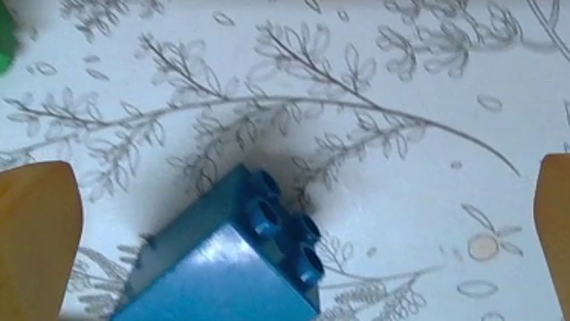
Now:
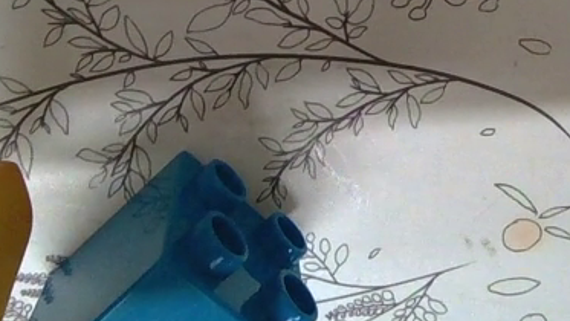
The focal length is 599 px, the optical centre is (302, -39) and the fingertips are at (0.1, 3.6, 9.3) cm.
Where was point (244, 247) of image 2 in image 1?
[278, 222]
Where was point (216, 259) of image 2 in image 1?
[261, 225]
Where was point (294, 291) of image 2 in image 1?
[310, 257]
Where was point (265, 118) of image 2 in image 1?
[296, 143]
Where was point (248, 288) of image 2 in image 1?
[279, 251]
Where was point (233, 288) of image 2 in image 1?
[270, 249]
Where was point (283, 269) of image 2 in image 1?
[303, 242]
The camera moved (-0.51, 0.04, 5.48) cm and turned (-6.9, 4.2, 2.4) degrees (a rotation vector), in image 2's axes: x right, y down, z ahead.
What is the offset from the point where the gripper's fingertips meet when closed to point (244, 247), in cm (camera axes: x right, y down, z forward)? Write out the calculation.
Same point in image 1: (278, 222)
Lens distortion: small
Corrected for the turn = (278, 222) rotated by (6.9, -4.2, -2.4) degrees = (245, 143)
Parallax in y = 143 - 247 = -104 px
Pixels from centre = 143 - (-39) = 182 px
Depth = (focal length * move down - pixels from centre * move ahead) / parallax = (599 * 0.04 - 182 * 5.48) / (-104) = (23.96 - 997.36) / (-104) = -973.4 / (-104) = 9.4 cm
Right of the camera = (x - centre x) * depth / focal length = (244 - 302) * 9.4 / 599 = -0.9 cm
Down from the camera = (y - centre y) * depth / focal length = (247 - (-39)) * 9.4 / 599 = 4.5 cm
From the fingertips = (right, down, depth) - fingertips = (-0.9, 4.5, 9.4) - (0.1, 3.6, 9.3) = (-1.0, 0.9, 0.1) cm
Between the fingers? yes
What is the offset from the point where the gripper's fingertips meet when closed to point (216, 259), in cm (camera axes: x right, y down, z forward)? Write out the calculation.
Same point in image 1: (261, 225)
Lens distortion: small
Corrected for the turn = (261, 225) rotated by (6.9, -4.2, -2.4) degrees = (229, 147)
Parallax in y = 147 - 259 = -112 px
Pixels from centre = 147 - (-39) = 186 px
Depth = (focal length * move down - pixels from centre * move ahead) / parallax = (599 * 0.04 - 186 * 5.48) / (-112) = (23.96 - 1019.28) / (-112) = -995.32 / (-112) = 8.9 cm
Right of the camera = (x - centre x) * depth / focal length = (216 - 302) * 8.9 / 599 = -1.3 cm
Down from the camera = (y - centre y) * depth / focal length = (259 - (-39)) * 8.9 / 599 = 4.4 cm
From the fingertips = (right, down, depth) - fingertips = (-1.3, 4.4, 8.9) - (0.1, 3.6, 9.3) = (-1.4, 0.8, -0.4) cm
Between the fingers? yes
